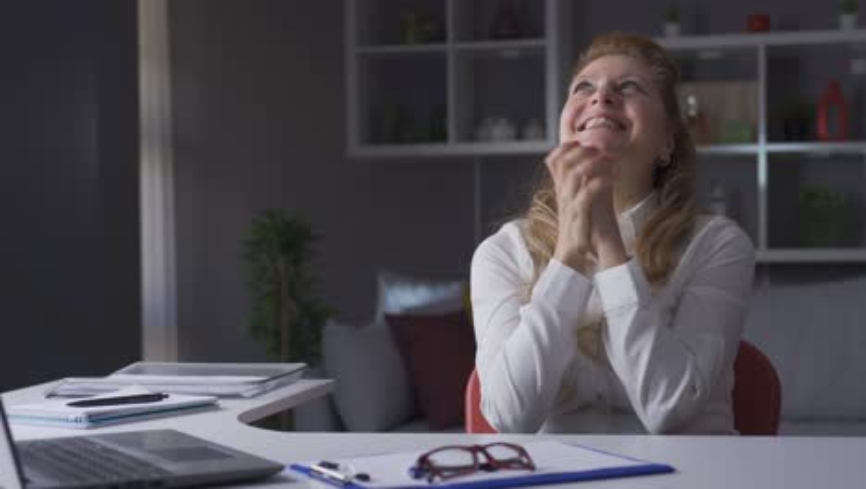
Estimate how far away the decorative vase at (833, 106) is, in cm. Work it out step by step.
Edge pixels: (832, 80), (832, 140)
Real span across the view ≈ 23.8 cm
Span in the image = 140 - 80 = 60 px
Focal length ≈ 1390 px
Depth = focal length * real span / span in the image = 1390 * 23.8 / 60 = 551.4 cm
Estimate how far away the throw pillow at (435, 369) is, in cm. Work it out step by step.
Edge pixels: (435, 313), (435, 430)
Real span across the view ≈ 35.4 cm
Span in the image = 430 - 313 = 117 px
Depth = focal length * real span / span in the image = 1390 * 35.4 / 117 = 420.6 cm
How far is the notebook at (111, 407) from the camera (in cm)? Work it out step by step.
Edge pixels: (10, 421), (212, 396)
Real span across the view ≈ 29.4 cm
Span in the image = sqrt((212 - 10)^2 + (421 - 396)^2) = 204 px
Depth = focal length * real span / span in the image = 1390 * 29.4 / 204 = 200.3 cm
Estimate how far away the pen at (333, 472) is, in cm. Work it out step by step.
Edge pixels: (309, 466), (351, 480)
Real span across the view ≈ 4.7 cm
Span in the image = sqrt((351 - 309)^2 + (480 - 466)^2) = 44 px
Depth = focal length * real span / span in the image = 1390 * 4.7 / 44 = 148.5 cm
